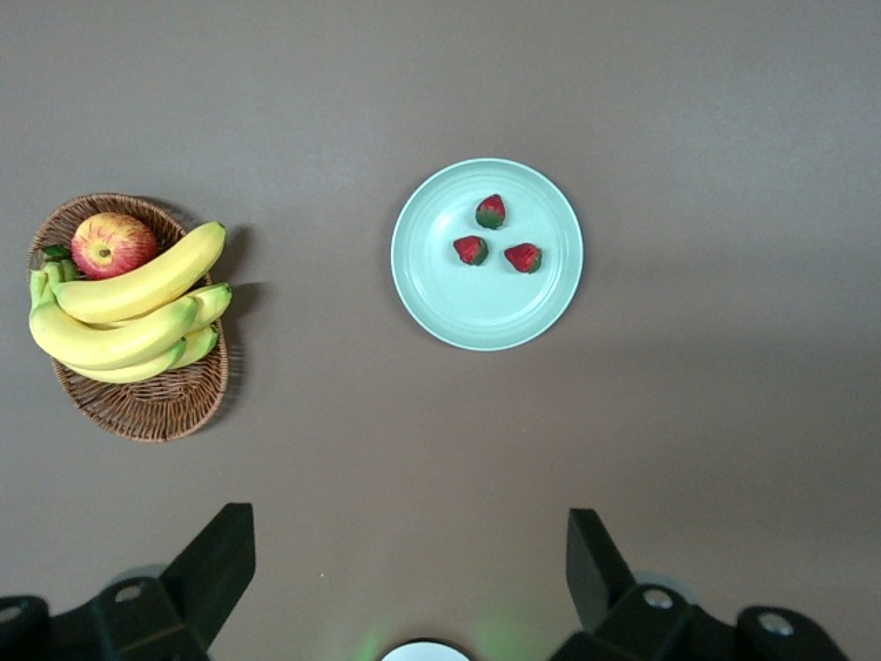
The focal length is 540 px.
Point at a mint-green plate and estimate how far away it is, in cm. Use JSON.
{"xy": [487, 306], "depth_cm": 58.3}
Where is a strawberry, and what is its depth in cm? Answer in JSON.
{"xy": [525, 255], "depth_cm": 54.5}
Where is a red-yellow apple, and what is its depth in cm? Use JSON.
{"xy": [112, 244], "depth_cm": 52.2}
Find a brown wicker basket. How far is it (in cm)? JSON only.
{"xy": [160, 409], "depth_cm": 62.4}
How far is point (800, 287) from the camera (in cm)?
56.9
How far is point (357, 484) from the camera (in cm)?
65.1
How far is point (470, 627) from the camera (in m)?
0.691
